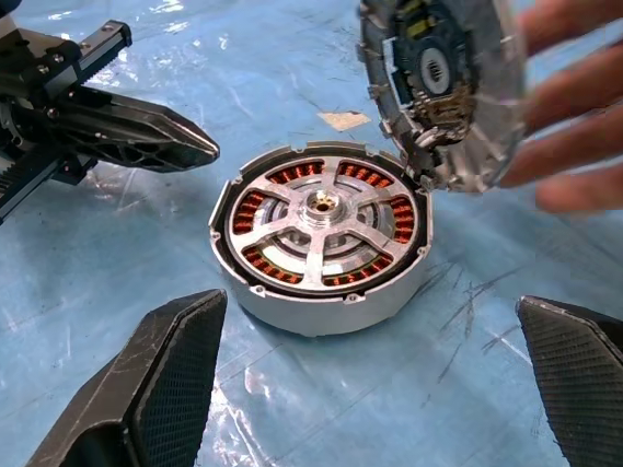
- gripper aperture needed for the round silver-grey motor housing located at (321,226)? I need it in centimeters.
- 8.8 centimeters.
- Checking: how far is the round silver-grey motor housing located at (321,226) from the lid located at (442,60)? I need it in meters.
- 0.077 meters.
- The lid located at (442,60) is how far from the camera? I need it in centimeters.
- 14.5 centimeters.
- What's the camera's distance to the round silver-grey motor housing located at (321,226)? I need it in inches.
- 7.2 inches.
